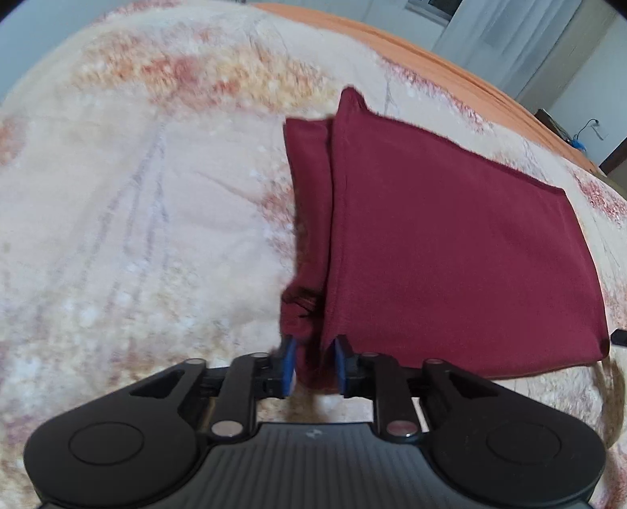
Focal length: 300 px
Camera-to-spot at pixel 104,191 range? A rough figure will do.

The depth is 172 mm.

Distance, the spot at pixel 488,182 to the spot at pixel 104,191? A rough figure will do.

366 mm

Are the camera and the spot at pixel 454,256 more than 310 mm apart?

no

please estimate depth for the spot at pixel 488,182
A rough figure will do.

Roughly 286 mm from the viewpoint.

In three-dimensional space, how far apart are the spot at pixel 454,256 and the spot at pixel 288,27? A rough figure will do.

It comes to 363 mm.

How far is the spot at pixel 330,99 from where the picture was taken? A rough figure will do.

Looks like 287 mm.

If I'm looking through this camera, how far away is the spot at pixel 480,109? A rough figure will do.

About 760 mm from the camera.

